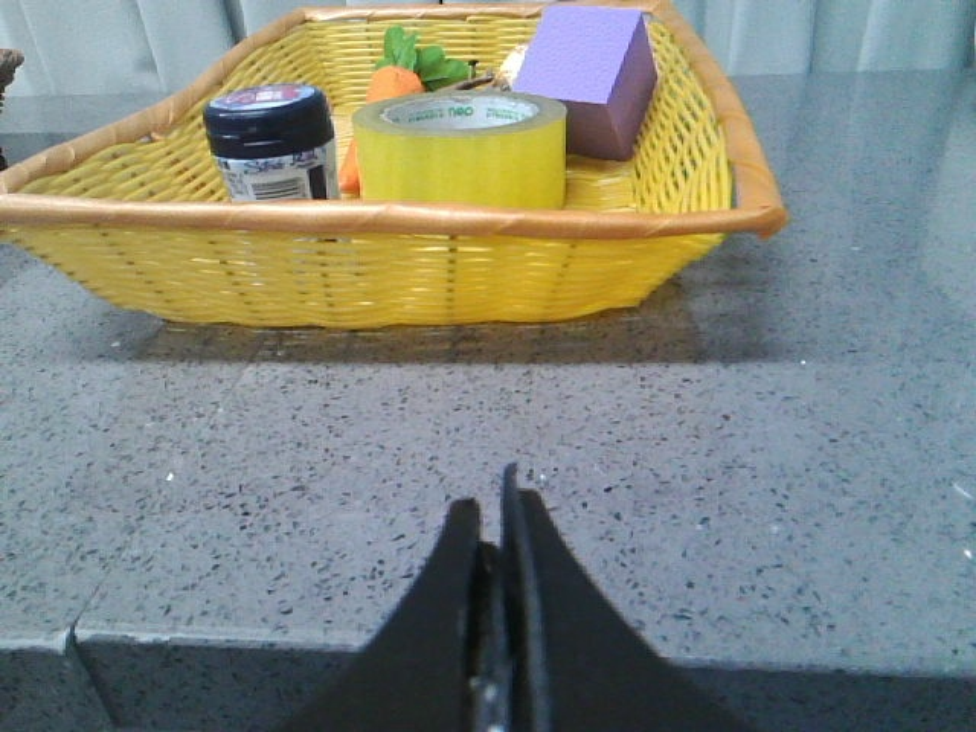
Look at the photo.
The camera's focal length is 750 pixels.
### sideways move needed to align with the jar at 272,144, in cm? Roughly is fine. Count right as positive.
-8

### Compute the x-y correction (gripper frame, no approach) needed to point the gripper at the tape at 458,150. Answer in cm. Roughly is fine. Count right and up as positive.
-2, 4

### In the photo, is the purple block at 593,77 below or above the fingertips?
above

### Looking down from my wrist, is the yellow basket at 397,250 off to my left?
yes

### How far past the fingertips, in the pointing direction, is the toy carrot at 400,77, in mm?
431

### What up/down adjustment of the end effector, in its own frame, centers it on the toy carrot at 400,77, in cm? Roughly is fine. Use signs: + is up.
6

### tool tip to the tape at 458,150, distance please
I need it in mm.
251

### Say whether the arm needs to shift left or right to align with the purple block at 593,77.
right

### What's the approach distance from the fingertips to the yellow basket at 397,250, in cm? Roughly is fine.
15

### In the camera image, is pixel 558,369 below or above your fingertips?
above

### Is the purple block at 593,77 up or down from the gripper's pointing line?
up

